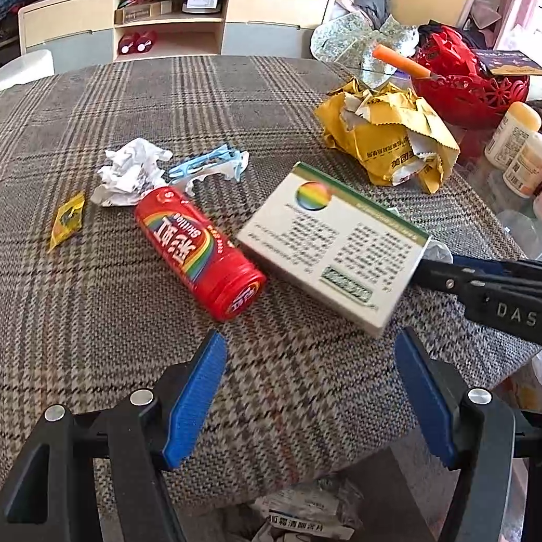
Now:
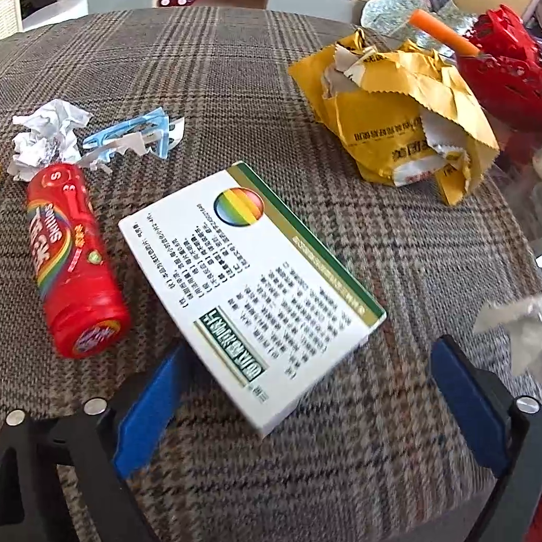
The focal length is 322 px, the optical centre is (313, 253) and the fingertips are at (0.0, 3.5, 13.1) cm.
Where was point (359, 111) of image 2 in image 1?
[369, 137]
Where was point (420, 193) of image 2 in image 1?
[410, 188]
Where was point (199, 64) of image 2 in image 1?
[222, 109]
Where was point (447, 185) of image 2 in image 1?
[427, 180]
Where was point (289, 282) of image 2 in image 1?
[366, 234]
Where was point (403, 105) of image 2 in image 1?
[397, 130]
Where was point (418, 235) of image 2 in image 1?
[416, 215]
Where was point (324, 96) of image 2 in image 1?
[345, 130]
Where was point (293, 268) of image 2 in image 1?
[365, 225]
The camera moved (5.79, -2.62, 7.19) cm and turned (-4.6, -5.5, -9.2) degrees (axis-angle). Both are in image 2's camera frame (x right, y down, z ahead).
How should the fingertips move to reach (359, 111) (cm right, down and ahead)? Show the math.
In image 1: (369, 137)
Lens distortion: large, but it has little effect on this depth
With the camera's turn undone = (369, 137) rotated by (4.6, 5.5, 9.2) degrees = (425, 117)
Parallax in x = 425 - 359 = 66 px
Pixels from centre = 425 - 313 = 112 px
Depth = (focal length * move right - pixels from centre * move ahead) / parallax = (322 * 5.79 - 112 * 7.19) / 66 = (1864.38 - 805.28) / 66 = 1059.1 / 66 = 16.0 cm
Right of the camera: about 2.5 cm
Down from the camera: about -7.7 cm
From the fingertips = (right, down, depth) - fingertips = (2.5, -7.7, 16.0) - (0.0, 3.5, 13.1) = (2.5, -11.2, 2.9) cm
Between the fingers? no
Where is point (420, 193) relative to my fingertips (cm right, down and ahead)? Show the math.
In image 1: (410, 188)
Lens distortion: small
With the camera's turn undone = (410, 188) rotated by (4.6, 5.5, 9.2) degrees = (459, 178)
Parallax in x = 459 - 420 = 39 px
Pixels from centre = 459 - 313 = 146 px
Depth = (focal length * move right - pixels from centre * move ahead) / parallax = (322 * 5.79 - 146 * 7.19) / 39 = (1864.38 - 1049.74) / 39 = 814.64 / 39 = 20.9 cm
Right of the camera: about 7.2 cm
Down from the camera: about -4.1 cm
From the fingertips = (right, down, depth) - fingertips = (7.2, -4.1, 20.9) - (0.0, 3.5, 13.1) = (7.2, -7.6, 7.8) cm
Between the fingers? no
